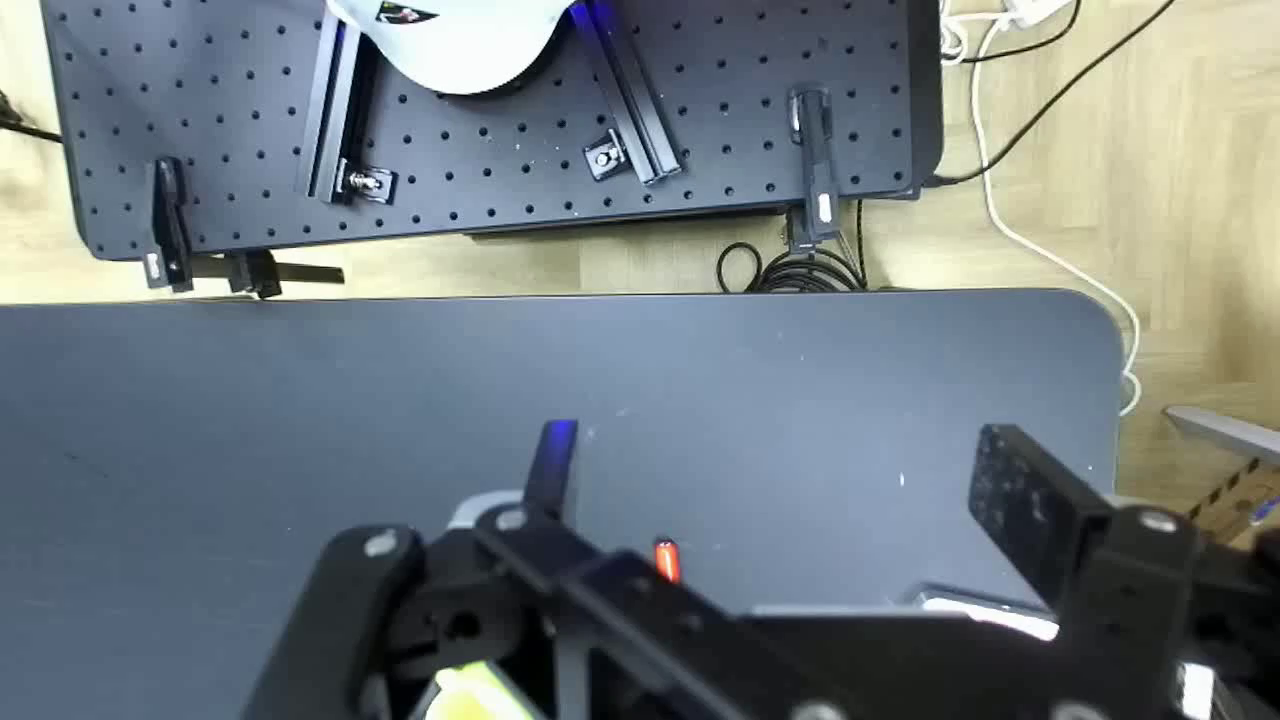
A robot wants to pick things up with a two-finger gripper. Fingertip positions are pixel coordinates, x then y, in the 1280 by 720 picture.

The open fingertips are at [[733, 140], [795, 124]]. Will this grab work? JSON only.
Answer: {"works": false, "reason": "finger_hits_object"}

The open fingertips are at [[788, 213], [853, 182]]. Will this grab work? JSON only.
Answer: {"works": true}

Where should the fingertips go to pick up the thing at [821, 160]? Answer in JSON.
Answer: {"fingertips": [[785, 170], [849, 157]]}

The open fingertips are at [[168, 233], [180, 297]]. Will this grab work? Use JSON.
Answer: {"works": false, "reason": "finger_hits_object"}

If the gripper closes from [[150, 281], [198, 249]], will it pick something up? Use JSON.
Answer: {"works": true}

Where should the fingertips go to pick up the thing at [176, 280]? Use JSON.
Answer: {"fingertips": [[141, 241], [210, 261]]}

